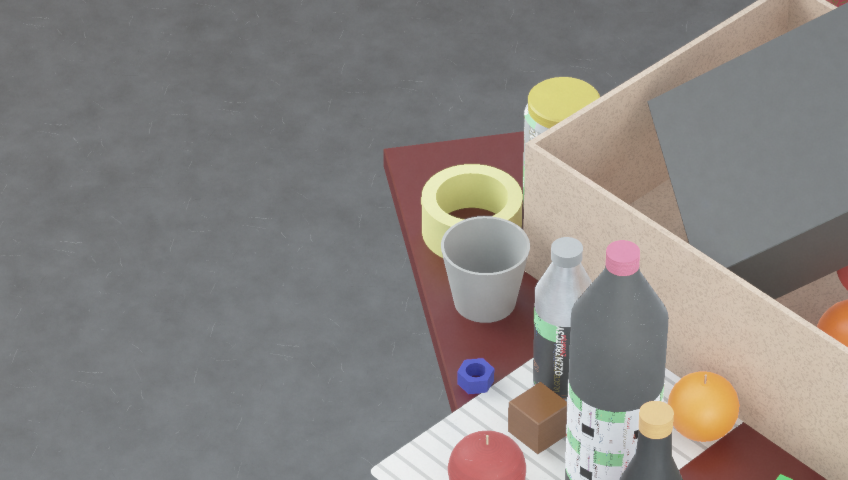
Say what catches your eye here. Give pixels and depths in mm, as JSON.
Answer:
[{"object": "cup", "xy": [485, 266], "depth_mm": 2872}, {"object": "block", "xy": [538, 417], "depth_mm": 2674}]

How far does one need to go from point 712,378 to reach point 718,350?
3.4 centimetres

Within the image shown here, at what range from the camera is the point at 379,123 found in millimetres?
4289

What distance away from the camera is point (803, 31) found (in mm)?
2801

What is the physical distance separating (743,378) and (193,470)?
1225mm

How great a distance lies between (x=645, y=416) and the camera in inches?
94.83

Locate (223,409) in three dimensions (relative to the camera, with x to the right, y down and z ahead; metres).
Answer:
(-0.276, 0.233, 3.823)

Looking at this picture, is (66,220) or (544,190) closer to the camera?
(544,190)

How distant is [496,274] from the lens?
2778 mm

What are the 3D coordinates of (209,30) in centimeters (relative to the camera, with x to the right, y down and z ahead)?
(-34.5, -33.7, 447.1)

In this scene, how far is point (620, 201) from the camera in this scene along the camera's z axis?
8.916 ft

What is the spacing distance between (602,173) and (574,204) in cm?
14.0

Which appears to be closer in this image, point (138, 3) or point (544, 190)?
point (544, 190)

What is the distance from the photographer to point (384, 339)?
12.877 feet

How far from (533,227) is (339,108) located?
1504 millimetres

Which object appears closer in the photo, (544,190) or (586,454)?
(586,454)

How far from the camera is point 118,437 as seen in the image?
12.414ft

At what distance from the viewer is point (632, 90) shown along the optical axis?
286.4 centimetres
